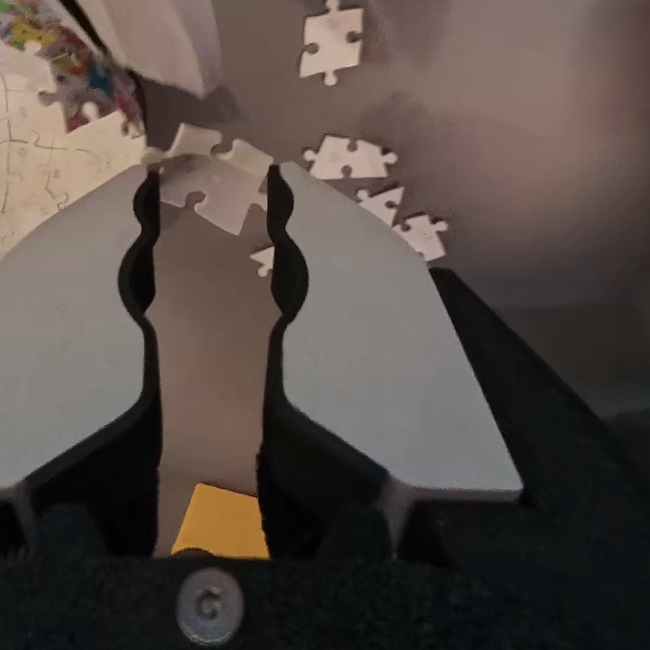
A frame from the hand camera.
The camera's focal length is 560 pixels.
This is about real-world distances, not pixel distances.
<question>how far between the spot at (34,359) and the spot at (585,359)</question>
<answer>34.1 centimetres</answer>
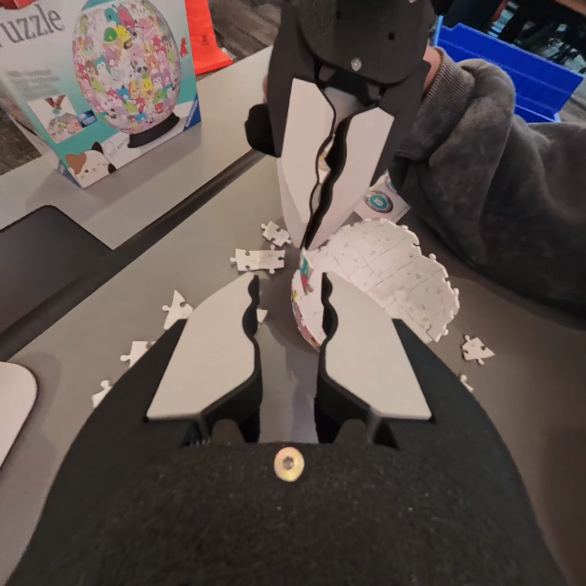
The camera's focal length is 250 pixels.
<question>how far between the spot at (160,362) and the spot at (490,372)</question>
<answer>34.8 centimetres</answer>
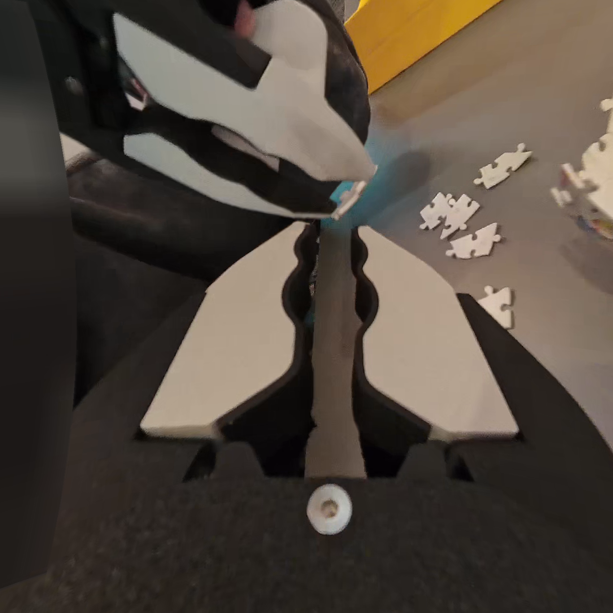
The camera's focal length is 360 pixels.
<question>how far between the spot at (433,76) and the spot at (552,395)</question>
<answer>43.2 centimetres</answer>
